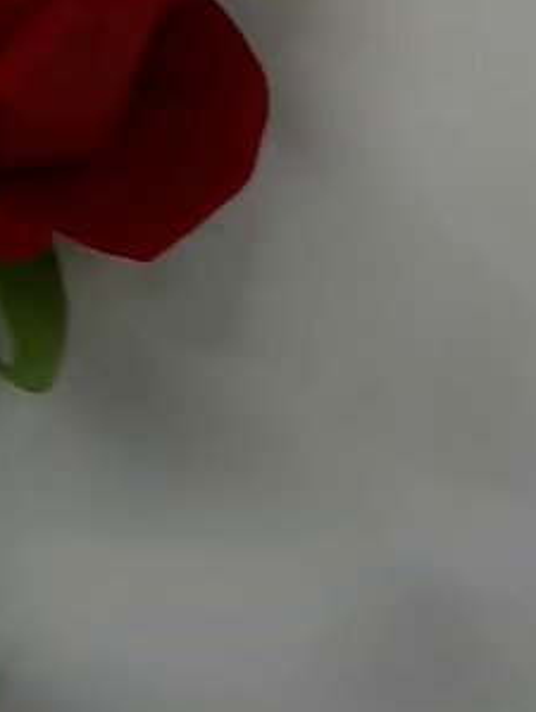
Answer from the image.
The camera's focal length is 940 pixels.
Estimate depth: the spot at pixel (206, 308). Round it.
14 cm
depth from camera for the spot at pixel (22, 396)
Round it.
14 cm
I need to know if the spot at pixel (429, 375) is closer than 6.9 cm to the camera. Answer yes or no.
no
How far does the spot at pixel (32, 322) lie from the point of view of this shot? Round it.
14 cm
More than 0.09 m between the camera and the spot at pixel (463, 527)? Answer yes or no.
yes
